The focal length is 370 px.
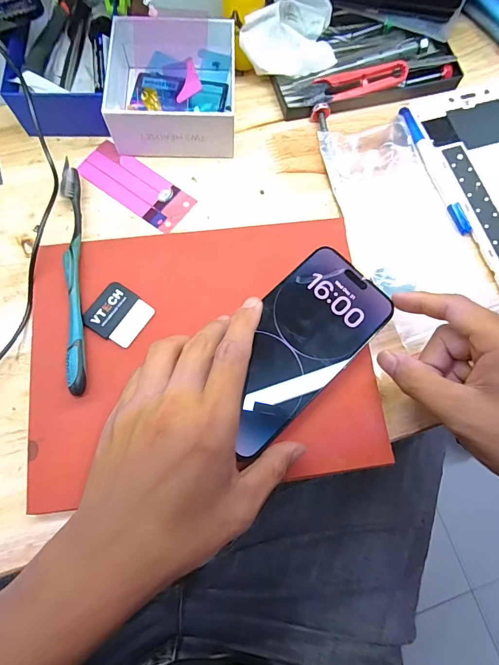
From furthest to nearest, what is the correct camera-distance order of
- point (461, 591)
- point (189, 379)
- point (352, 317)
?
1. point (461, 591)
2. point (352, 317)
3. point (189, 379)

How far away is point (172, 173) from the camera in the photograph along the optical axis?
0.322 metres

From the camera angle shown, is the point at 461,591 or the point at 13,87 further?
the point at 461,591

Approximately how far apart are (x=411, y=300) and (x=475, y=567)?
92.5 cm

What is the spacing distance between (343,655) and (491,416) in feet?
1.003

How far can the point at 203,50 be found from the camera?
1.048ft

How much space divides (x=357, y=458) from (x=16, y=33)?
42.8 centimetres

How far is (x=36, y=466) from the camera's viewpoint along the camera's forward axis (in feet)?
0.820

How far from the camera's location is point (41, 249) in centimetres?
28.2

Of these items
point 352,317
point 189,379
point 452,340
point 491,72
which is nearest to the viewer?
point 189,379

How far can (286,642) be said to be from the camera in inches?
14.23

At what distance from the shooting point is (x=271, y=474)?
0.220m

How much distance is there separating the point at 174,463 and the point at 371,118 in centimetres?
34.3

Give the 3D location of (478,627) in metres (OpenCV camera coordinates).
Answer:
(0.516, 0.665, 0.836)

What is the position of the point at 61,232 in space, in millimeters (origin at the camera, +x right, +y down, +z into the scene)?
(-153, -82, 303)

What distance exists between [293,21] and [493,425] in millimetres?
363

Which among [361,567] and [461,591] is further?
[461,591]

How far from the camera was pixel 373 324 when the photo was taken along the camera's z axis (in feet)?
0.889

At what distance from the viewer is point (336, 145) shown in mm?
318

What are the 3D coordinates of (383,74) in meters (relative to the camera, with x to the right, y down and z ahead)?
(0.119, -0.229, 0.330)

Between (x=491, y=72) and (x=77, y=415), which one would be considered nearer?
(x=77, y=415)

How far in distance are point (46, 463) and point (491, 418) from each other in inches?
10.93

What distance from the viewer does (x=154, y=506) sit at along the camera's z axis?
0.177 m
